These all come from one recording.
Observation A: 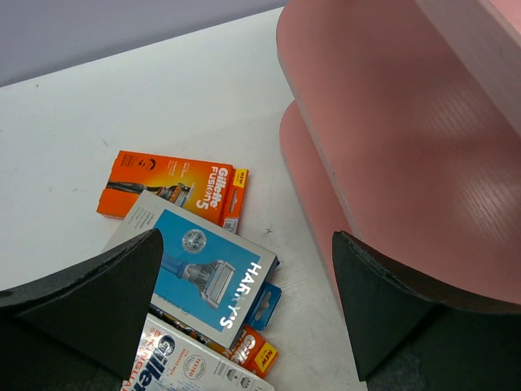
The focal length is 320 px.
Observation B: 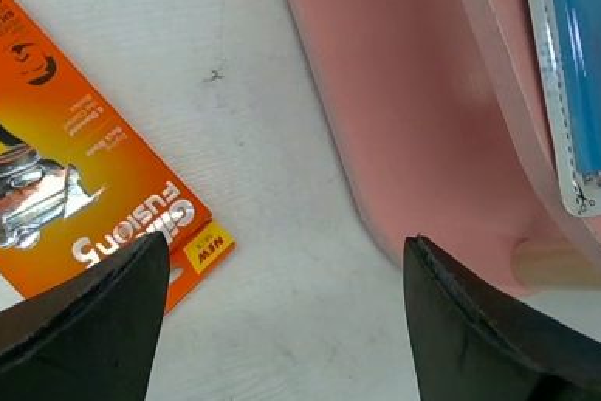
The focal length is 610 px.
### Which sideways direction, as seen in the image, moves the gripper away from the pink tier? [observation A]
left

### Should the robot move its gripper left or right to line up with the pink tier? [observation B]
right

